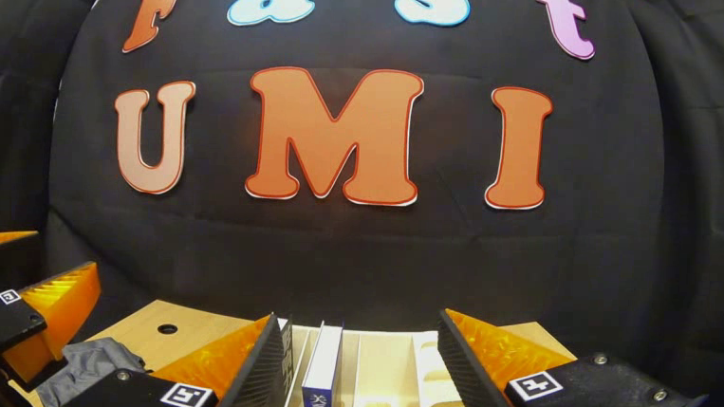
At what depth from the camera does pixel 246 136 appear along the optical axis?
592 millimetres

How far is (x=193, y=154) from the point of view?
61.0 centimetres

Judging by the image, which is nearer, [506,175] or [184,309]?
[506,175]

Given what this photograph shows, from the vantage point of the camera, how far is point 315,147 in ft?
1.913

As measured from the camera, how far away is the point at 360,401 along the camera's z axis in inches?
16.74

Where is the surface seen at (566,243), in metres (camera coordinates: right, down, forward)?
(0.506, 0.117, 0.627)

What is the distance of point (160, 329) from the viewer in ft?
1.899

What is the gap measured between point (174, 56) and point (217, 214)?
476 millimetres

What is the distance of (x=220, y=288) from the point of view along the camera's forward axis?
2.270 ft

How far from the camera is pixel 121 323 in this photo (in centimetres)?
55.1

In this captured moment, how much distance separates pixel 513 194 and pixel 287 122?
1.657 ft

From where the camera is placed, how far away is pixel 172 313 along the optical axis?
2.210 ft

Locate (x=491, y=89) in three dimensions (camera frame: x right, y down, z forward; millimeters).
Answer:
(274, -266, 557)

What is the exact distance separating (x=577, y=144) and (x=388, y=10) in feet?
1.818

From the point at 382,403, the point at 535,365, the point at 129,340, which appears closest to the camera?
the point at 535,365

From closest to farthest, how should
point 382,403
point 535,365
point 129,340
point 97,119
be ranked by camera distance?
point 535,365 < point 382,403 < point 129,340 < point 97,119

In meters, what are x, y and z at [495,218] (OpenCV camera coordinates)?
(0.289, 0.039, 0.613)

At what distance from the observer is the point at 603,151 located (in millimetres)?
580

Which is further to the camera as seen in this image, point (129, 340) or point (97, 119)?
point (97, 119)

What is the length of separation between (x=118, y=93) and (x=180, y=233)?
498 millimetres

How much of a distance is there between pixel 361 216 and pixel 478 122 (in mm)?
326

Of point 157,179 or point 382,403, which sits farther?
point 157,179

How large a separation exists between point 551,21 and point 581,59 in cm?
13.3
